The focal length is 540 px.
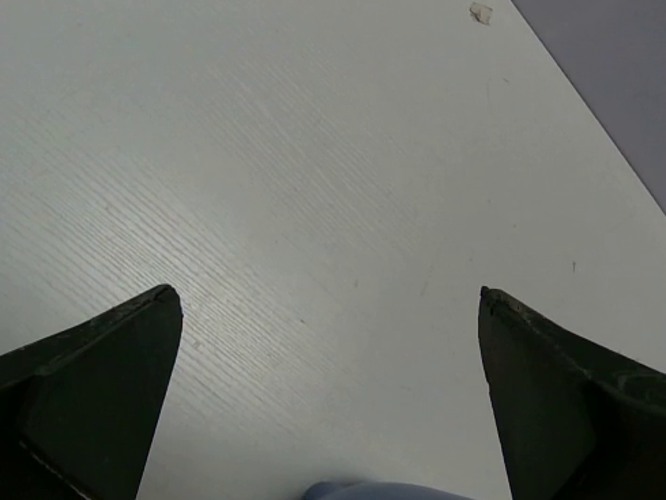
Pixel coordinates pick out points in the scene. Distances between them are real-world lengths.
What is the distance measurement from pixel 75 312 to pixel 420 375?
24.9 centimetres

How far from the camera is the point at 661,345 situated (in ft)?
1.912

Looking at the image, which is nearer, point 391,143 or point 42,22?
point 42,22

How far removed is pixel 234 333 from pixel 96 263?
0.095m

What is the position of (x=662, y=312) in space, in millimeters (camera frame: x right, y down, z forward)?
(373, 71, 592)

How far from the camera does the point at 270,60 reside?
1.274 feet

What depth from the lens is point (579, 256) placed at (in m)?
0.532

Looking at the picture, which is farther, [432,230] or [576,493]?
[432,230]

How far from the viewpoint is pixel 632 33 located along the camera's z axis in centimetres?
49.2

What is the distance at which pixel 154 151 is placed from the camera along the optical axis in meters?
0.339

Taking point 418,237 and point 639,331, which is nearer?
point 418,237

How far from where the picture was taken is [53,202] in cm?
30.8

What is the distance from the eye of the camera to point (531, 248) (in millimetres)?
499

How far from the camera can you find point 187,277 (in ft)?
1.115

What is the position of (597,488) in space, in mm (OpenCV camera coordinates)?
(40, 36, 79)

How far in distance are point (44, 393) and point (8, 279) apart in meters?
0.247

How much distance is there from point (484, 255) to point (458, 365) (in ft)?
0.327
